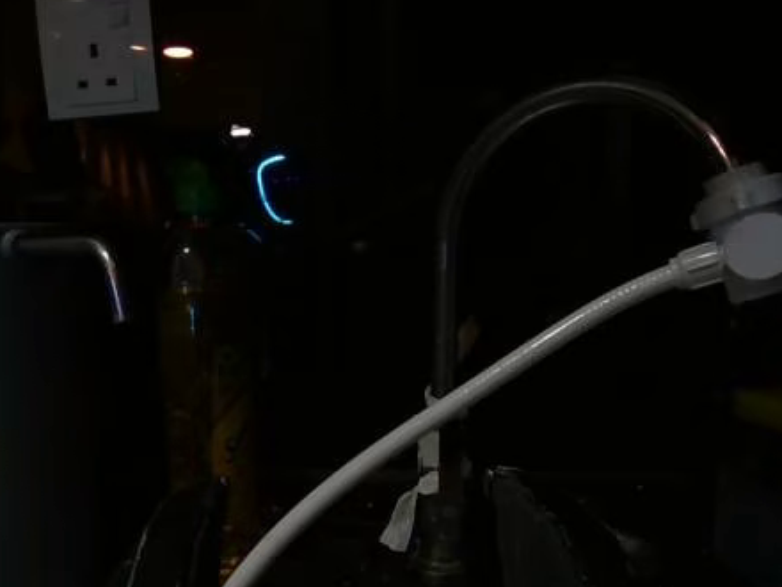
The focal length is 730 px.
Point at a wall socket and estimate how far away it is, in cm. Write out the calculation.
Pixel: (96, 34)
Endpoints: (42, 57), (153, 47)
Span in pixels = √((153 − 42)² + (57 − 47)²) = 111 px
Actual span ≈ 8.1 cm
Distance = focal length × actual span ÷ span in pixels = 730 × 8.1 ÷ 111 = 53.3 cm
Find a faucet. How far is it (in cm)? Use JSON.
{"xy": [439, 511], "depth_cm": 44.6}
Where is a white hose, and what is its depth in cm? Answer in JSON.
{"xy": [672, 276], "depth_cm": 32.9}
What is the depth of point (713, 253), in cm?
32.1
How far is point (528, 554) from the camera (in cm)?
9.3
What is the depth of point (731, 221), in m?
0.331
